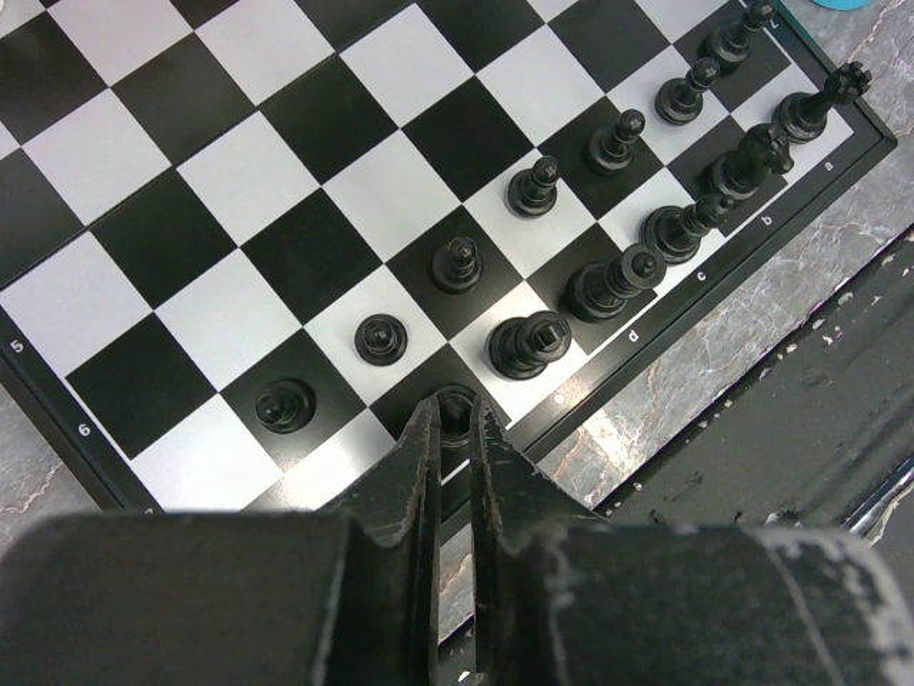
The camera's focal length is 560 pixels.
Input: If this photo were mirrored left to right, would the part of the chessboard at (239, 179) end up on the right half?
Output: Yes.
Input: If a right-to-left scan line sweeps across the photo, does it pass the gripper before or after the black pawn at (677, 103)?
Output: After.
